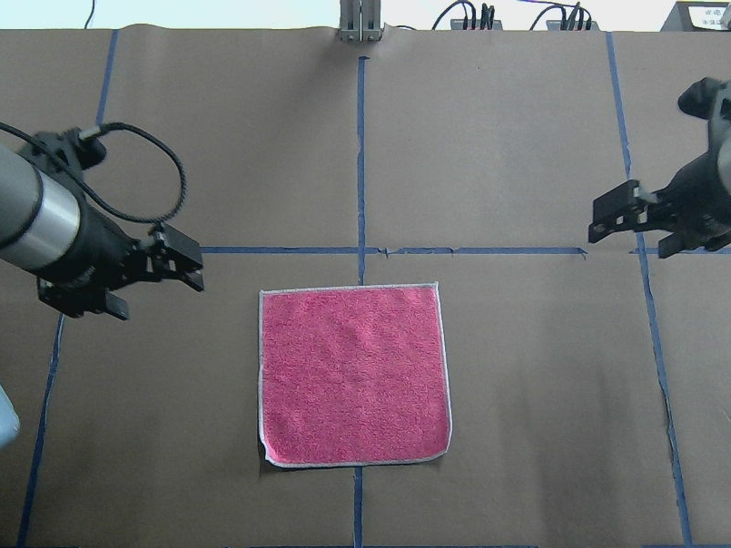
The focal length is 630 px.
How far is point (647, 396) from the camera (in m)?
0.82
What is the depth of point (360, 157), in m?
0.95
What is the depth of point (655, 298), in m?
0.87
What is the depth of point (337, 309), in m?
0.86
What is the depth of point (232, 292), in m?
0.87
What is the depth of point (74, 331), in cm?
85.1
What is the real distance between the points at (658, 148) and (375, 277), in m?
0.48
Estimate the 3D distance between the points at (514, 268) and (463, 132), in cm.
23.6
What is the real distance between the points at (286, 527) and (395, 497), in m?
0.14
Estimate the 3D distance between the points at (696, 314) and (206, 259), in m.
0.68
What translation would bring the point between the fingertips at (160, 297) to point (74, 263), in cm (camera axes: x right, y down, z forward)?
-1.7, -2.0, -15.9
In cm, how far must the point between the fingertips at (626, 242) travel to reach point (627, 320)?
17.4
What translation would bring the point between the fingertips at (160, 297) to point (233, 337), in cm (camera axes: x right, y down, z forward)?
4.2, 4.7, 16.9
